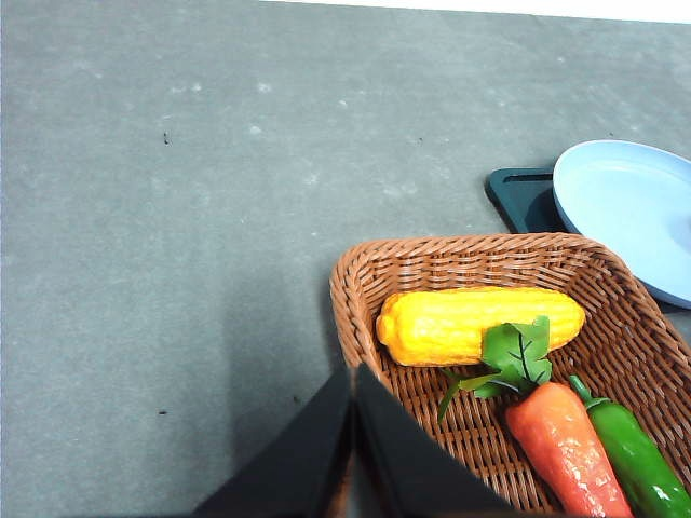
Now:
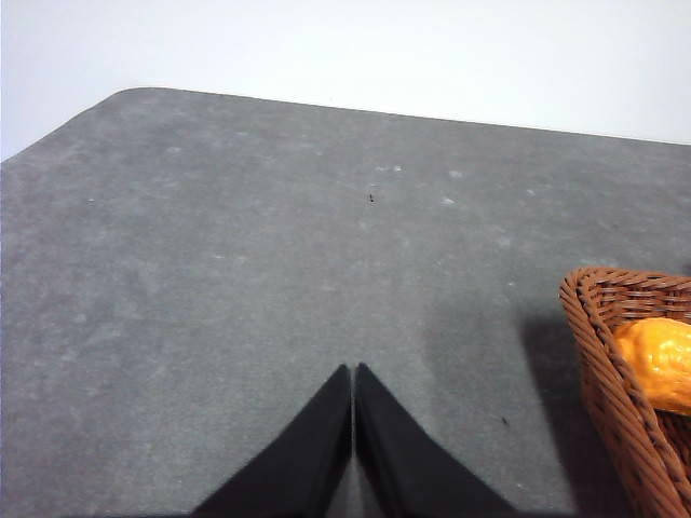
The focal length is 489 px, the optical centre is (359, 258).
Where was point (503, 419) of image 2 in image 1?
[294, 397]
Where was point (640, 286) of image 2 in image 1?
[409, 255]
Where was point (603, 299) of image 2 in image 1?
[375, 273]
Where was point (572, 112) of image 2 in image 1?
out of view
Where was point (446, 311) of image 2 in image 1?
[246, 283]
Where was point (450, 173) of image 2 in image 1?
[258, 86]
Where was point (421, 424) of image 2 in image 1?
[216, 424]
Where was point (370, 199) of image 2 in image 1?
[164, 140]
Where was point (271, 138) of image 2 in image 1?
[34, 59]
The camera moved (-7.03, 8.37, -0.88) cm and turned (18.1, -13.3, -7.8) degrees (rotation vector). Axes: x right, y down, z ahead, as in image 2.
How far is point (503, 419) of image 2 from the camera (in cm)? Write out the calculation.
Same point in image 1: (294, 397)
Lens distortion: small
With the camera's turn undone = (294, 397) rotated by (-18.1, 13.3, 7.8) degrees = (375, 581)
Disparity in y = 581 − 419 = 162 px
Pixels from centre = 581 − 258 = 323 px
Depth = (focal length × move down − pixels from centre × move ahead) ÷ disparity = (489 × 8.37 − 323 × (-0.88)) ÷ 162 = (4092.93 − (-284.24)) ÷ 162 = 4377.17 ÷ 162 = 27.0 cm
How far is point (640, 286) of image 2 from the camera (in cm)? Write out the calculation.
Same point in image 1: (409, 255)
Lens distortion: small
With the camera's turn undone = (409, 255) rotated by (-18.1, 13.3, 7.8) degrees = (524, 435)
Disparity in y = 435 − 286 = 149 px
Pixels from centre = 435 − 258 = 177 px
Depth = (focal length × move down − pixels from centre × move ahead) ÷ disparity = (489 × 8.37 − 177 × (-0.88)) ÷ 149 = (4092.93 − (-155.76)) ÷ 149 = 4248.69 ÷ 149 = 28.5 cm
